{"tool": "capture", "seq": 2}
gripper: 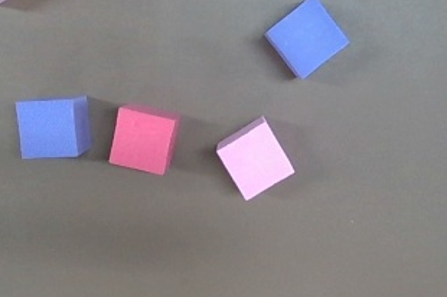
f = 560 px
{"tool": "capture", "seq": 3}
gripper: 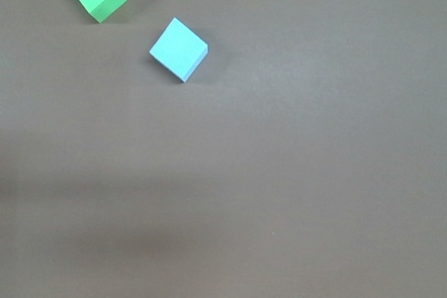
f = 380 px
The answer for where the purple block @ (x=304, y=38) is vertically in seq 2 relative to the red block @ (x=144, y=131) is up.
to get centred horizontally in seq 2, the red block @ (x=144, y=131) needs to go right.
